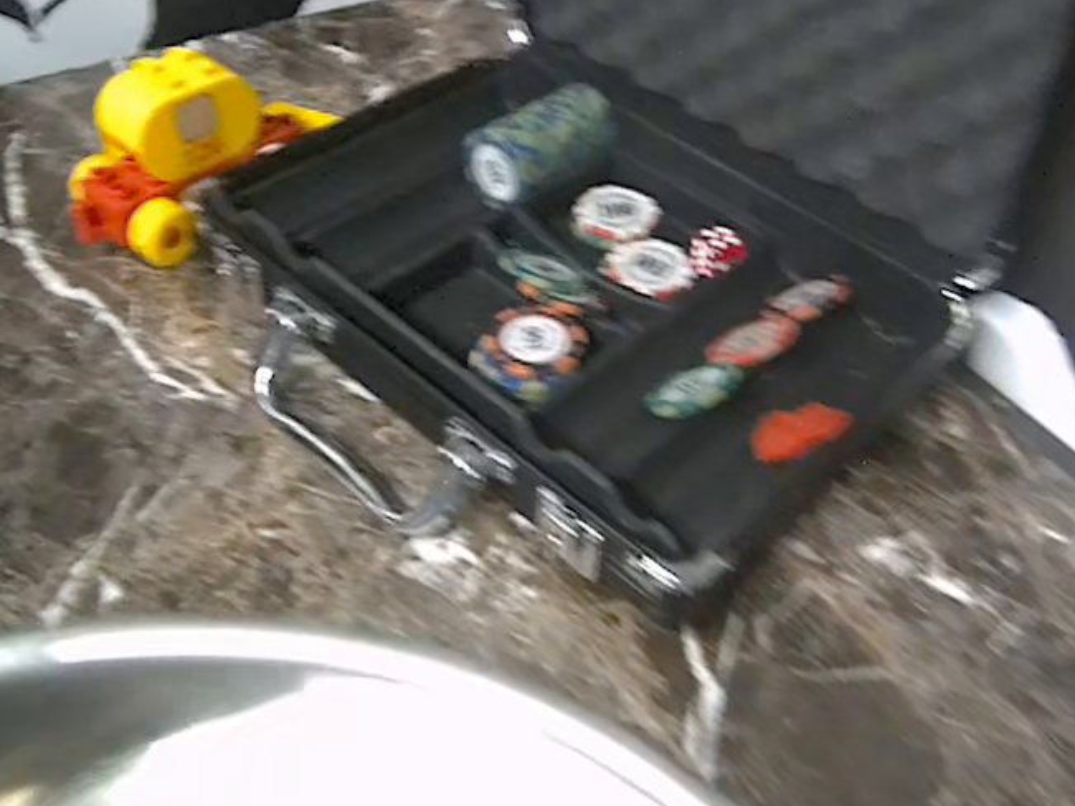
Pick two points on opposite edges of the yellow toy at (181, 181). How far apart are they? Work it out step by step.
Actual span ≈ 8.8 cm
Edge pixels: (145, 260), (233, 73)
Apparent span = √((233 - 145)² + (260 - 73)²) = 207 px
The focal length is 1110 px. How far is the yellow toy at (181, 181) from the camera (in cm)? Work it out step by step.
Depth = focal length · actual span / apparent span = 1110 · 8.8 / 207 = 47.2 cm
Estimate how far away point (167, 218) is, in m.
0.497
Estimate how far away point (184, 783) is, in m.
0.199
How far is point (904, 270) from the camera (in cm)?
49.1
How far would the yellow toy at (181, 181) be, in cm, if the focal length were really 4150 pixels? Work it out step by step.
Depth = focal length · actual span / apparent span = 4150 · 8.8 / 207 = 176.4 cm
